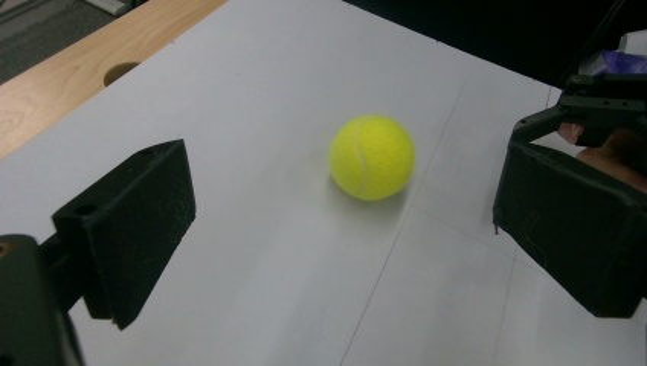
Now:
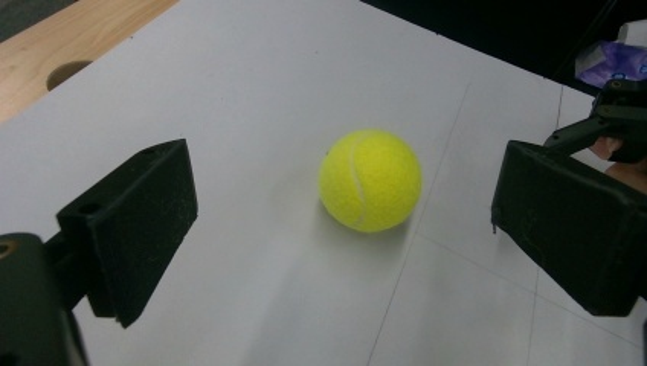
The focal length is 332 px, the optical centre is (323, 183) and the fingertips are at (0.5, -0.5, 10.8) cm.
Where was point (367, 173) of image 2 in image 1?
[368, 147]
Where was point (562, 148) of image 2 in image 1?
[533, 131]
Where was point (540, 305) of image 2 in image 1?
[518, 268]
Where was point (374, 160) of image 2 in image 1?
[374, 137]
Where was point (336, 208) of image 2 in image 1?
[342, 177]
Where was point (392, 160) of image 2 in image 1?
[389, 138]
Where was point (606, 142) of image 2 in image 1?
[571, 128]
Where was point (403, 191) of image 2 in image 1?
[398, 162]
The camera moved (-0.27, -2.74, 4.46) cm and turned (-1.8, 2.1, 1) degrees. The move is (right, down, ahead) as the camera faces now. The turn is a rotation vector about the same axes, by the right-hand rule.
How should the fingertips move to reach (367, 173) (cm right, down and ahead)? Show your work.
Match in image 1: (368, 147)
Lens distortion: small
Corrected for the turn = (368, 147) rotated by (1.8, -2.1, -1) degrees = (355, 136)
Parallax in y = 136 - 173 = -37 px
Pixels from centre = 136 - 183 = -47 px
Depth = (focal length * move down - pixels from centre * move ahead) / parallax = (332 * (-2.74) - (-47) * 4.46) / (-37) = (-909.68 - (-209.62)) / (-37) = -700.06 / (-37) = 18.9 cm
Right of the camera = (x - centre x) * depth / focal length = (367 - 323) * 18.9 / 332 = 2.5 cm
Down from the camera = (y - centre y) * depth / focal length = (173 - 183) * 18.9 / 332 = -0.6 cm
From the fingertips = (right, down, depth) - fingertips = (2.5, -0.6, 18.9) - (0.5, -0.5, 10.8) = (2.0, -0.1, 8.1) cm
Would closing now pinch that exact spot? no
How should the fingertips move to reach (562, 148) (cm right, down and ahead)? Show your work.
Match in image 1: (533, 131)
Lens distortion: small
Corrected for the turn = (533, 131) rotated by (1.8, -2.1, -1) degrees = (516, 118)
Parallax in x = 516 - 562 = -46 px
Pixels from centre = 516 - 323 = 193 px
Depth = (focal length * move right - pixels from centre * move ahead) / parallax = (332 * (-0.27) - 193 * 4.46) / (-46) = (-89.64 - 860.78) / (-46) = -950.42 / (-46) = 20.7 cm
Right of the camera ~ 15.1 cm
Down from the camera ~ -2.2 cm
From the fingertips = (right, down, depth) - fingertips = (15.1, -2.2, 20.7) - (0.5, -0.5, 10.8) = (14.6, -1.7, 9.9) cm
Would closing now pinch that exact spot? no
